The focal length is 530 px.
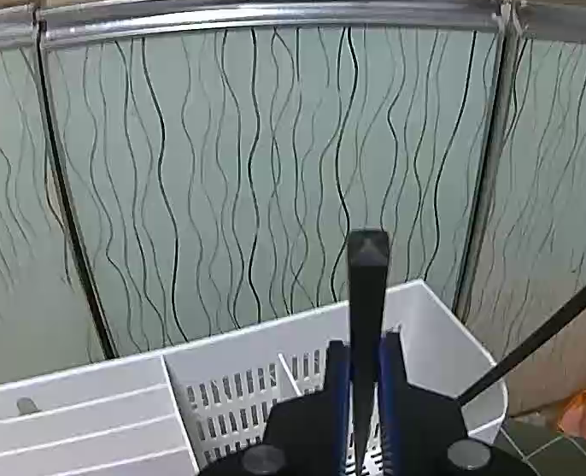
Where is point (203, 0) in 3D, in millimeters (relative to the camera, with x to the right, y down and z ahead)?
(-83, -206, 424)

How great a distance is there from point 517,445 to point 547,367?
0.440 metres

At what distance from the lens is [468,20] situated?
0.458 m

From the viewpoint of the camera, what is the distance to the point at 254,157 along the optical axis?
20.24 inches

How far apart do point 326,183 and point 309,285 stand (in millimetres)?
133

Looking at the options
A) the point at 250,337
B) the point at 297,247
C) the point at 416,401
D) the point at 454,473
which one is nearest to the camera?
the point at 454,473

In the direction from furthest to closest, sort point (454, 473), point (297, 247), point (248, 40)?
point (297, 247) > point (248, 40) > point (454, 473)

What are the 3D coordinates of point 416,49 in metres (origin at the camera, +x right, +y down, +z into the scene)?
(0.115, -0.181, 0.471)

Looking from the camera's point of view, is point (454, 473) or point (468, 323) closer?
point (454, 473)

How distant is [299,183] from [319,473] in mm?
465

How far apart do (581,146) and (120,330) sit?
589mm

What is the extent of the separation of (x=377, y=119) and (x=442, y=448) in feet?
1.495

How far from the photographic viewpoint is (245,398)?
0.259 metres

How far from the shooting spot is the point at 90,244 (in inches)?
21.31

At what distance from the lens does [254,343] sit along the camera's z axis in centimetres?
24.5

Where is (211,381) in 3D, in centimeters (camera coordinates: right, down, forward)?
(-4.0, 6.9, 24.5)

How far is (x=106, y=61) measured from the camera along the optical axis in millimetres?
440

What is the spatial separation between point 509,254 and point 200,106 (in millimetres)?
404

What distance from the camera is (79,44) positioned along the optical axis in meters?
0.427

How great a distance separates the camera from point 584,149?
1.770ft

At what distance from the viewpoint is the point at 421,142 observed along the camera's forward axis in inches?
20.71

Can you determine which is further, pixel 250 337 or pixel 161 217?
pixel 161 217

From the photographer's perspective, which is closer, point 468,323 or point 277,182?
point 277,182
